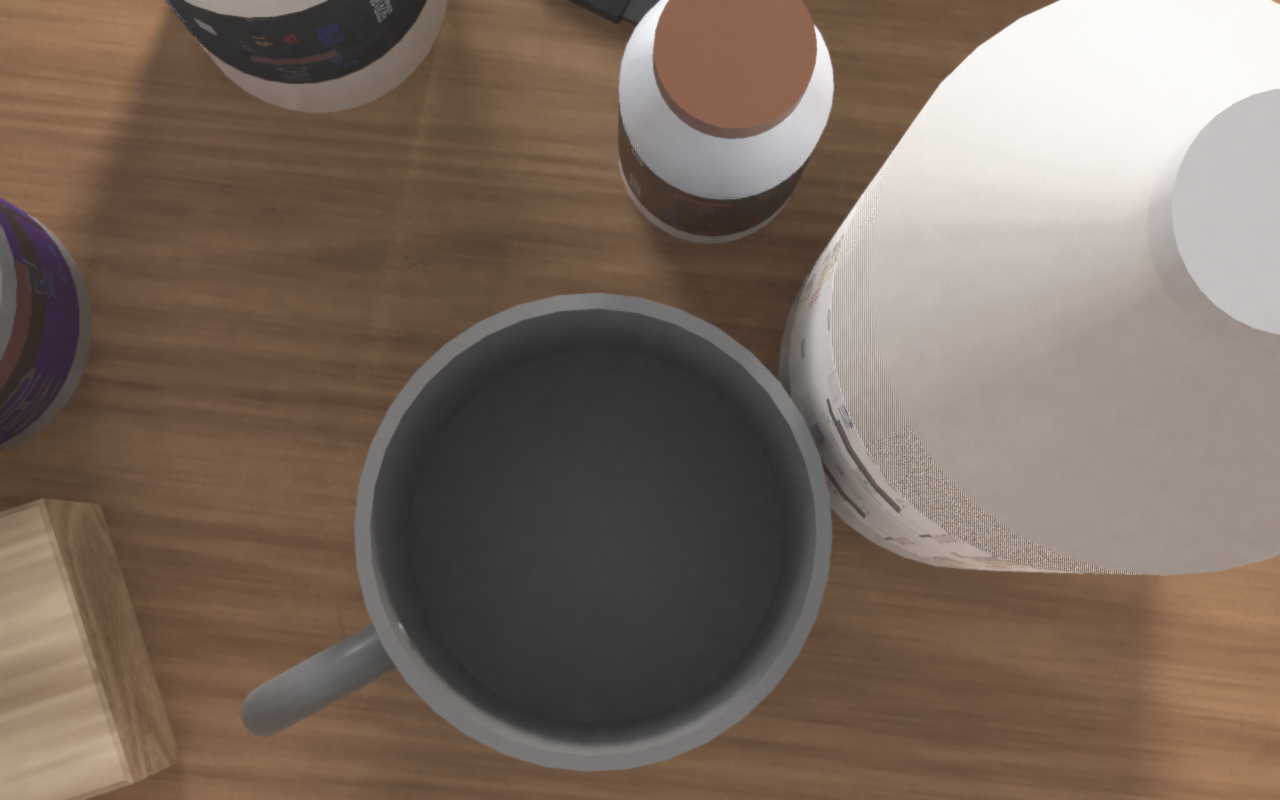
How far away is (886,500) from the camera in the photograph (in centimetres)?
52.4

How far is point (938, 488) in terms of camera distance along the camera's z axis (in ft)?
1.444

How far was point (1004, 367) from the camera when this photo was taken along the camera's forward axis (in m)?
0.393

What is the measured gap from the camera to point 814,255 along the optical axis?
25.65 inches

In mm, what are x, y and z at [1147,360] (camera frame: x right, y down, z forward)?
(66, -5, 371)

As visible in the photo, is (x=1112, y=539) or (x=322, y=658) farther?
(x=322, y=658)

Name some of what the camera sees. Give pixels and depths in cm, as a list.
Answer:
- bottle (720, 113): 51.8 cm

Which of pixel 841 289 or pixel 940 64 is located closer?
pixel 841 289

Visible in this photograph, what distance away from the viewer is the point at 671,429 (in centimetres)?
64.5

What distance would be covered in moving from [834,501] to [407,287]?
11.0cm

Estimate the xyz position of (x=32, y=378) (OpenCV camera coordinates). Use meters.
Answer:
(-0.129, -0.005, 0.601)

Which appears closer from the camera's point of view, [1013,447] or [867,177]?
[1013,447]

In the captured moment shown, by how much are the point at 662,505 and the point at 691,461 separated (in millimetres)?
12

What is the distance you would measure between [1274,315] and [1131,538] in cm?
7.5

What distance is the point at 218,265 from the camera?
65.0 cm

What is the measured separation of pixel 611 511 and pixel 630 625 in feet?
0.086

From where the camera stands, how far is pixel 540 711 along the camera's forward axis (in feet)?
2.103

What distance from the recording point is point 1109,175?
37.1 centimetres
